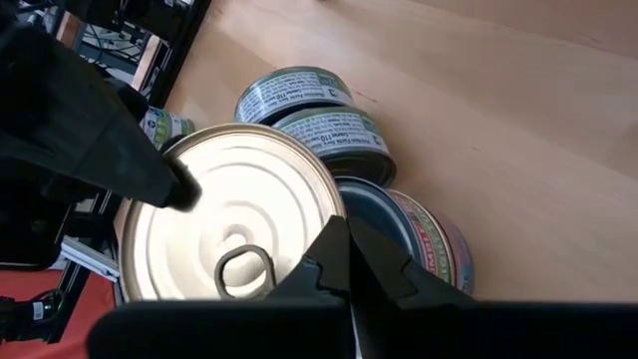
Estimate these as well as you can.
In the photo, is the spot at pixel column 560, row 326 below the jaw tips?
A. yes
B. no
A
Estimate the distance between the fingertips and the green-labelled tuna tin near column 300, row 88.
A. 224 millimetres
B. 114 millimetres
B
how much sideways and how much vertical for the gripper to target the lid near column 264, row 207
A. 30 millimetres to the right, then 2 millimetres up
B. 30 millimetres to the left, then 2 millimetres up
B
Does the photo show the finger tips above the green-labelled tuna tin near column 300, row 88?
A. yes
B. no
B
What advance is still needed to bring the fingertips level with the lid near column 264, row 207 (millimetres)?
18 millimetres.
